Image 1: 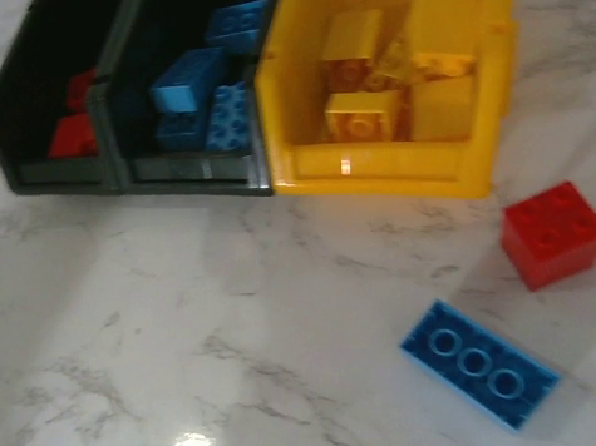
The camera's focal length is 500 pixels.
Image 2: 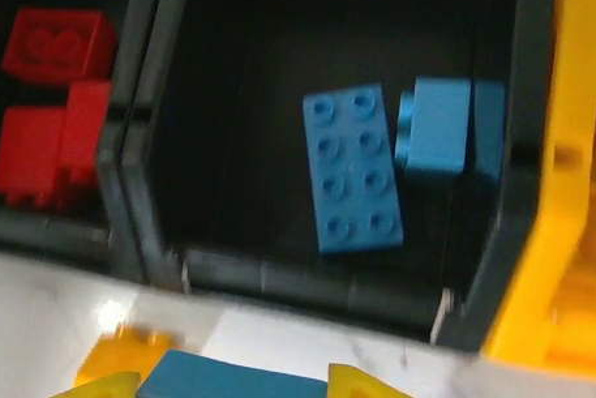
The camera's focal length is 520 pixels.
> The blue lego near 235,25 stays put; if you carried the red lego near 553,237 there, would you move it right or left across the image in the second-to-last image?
Left
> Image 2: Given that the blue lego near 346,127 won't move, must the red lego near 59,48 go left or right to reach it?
Right
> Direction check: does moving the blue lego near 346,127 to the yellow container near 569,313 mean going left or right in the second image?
Right
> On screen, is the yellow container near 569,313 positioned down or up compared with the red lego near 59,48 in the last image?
Down
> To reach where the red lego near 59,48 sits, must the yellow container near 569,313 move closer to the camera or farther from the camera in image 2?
Farther
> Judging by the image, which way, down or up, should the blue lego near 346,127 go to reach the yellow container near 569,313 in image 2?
Down
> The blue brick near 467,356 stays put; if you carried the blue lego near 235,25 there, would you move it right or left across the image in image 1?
Right
